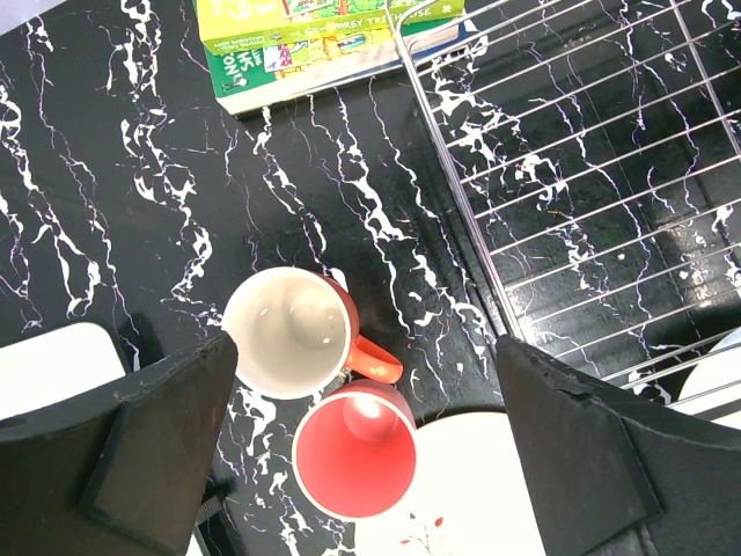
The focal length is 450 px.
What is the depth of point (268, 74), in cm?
35.3
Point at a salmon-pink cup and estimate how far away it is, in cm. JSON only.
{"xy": [353, 443], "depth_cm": 36.0}
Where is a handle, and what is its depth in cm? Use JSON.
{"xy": [368, 358], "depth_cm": 28.8}
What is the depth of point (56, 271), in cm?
40.8
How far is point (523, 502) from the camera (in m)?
0.358
